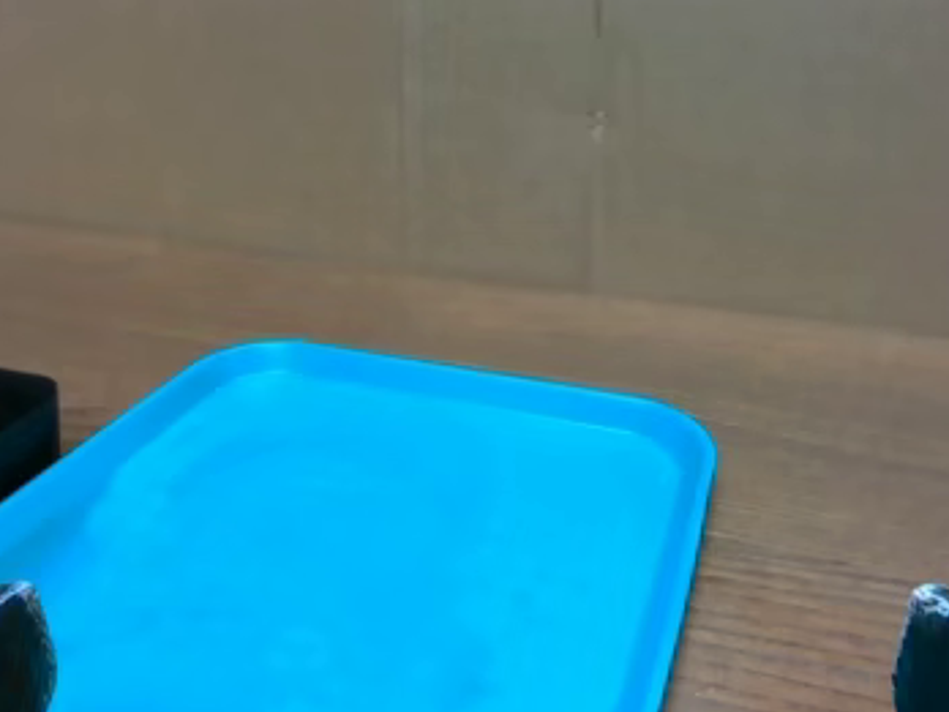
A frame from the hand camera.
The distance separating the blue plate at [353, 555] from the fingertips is 11.8 in.
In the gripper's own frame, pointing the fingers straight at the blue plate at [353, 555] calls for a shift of 2.0 in to the left and 7.2 in down.
